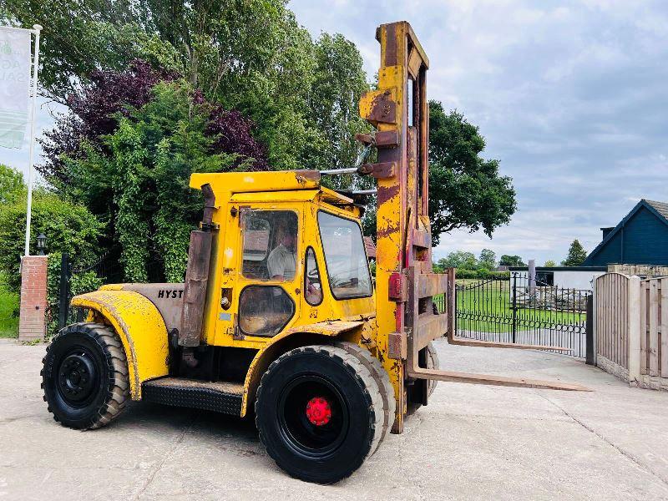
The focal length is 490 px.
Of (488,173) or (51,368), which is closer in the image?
(51,368)

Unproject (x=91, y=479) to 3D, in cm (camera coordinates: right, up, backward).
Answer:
(-194, -183, -392)

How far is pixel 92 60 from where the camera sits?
1981 cm

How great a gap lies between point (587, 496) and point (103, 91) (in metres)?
16.4

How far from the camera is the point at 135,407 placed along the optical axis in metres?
6.02

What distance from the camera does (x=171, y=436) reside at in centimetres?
504

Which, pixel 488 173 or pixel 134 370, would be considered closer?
pixel 134 370

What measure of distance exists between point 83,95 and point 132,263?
26.2 ft

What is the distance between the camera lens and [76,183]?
13953 mm

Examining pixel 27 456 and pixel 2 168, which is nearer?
pixel 27 456

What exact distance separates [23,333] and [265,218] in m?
9.33

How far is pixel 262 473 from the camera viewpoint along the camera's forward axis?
4121 mm

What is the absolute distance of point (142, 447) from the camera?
15.3 ft

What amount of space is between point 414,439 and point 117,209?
37.4 feet

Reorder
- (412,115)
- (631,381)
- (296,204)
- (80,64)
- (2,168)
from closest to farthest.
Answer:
(296,204), (412,115), (631,381), (80,64), (2,168)

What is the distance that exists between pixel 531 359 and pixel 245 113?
14535 mm

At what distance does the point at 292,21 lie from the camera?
2342cm

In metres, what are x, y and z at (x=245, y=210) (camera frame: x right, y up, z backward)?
(-0.87, 0.39, -4.83)

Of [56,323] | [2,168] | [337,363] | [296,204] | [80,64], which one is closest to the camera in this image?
[337,363]

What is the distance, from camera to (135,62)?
51.4 ft

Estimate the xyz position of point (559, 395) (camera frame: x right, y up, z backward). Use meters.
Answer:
(3.57, -2.29, -7.74)

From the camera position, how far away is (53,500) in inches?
141

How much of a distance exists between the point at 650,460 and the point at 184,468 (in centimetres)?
443
